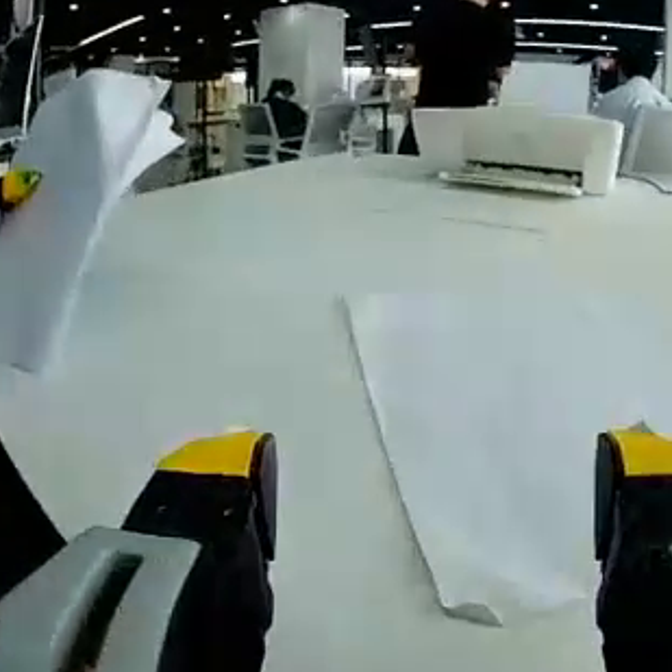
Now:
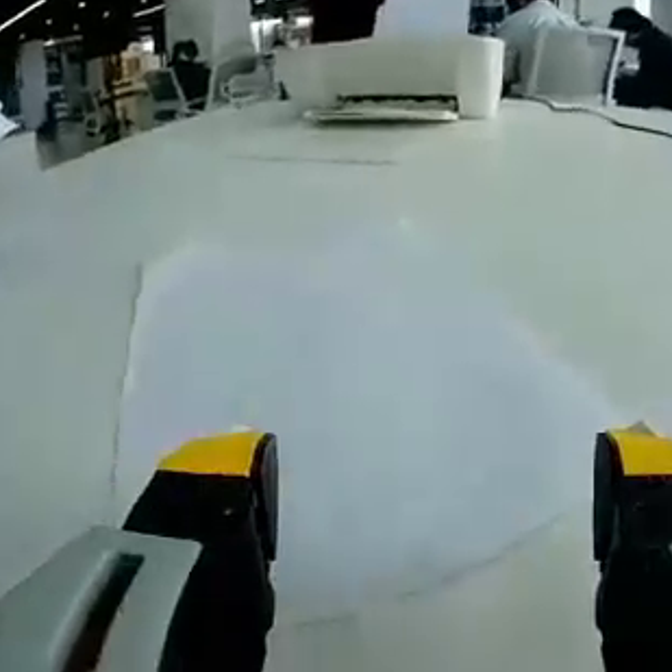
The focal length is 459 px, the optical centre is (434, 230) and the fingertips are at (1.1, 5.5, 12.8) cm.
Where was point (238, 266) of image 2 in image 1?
[421, 316]
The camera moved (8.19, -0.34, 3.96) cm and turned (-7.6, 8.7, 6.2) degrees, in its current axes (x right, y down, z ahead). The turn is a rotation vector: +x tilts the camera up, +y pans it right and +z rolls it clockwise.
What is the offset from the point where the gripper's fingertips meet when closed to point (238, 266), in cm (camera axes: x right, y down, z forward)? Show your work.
In image 1: (421, 316)
Lens distortion: too large to triangulate
Estimated depth ≈ 31.1 cm
Right of the camera ≈ -14.2 cm
Down from the camera ≈ 2.6 cm
Offset = (right, down, depth) - fingertips = (-14.2, 2.6, 31.1) - (1.1, 5.5, 12.8) = (-15.3, -2.9, 18.3) cm
Would closing now pinch that exact spot? no
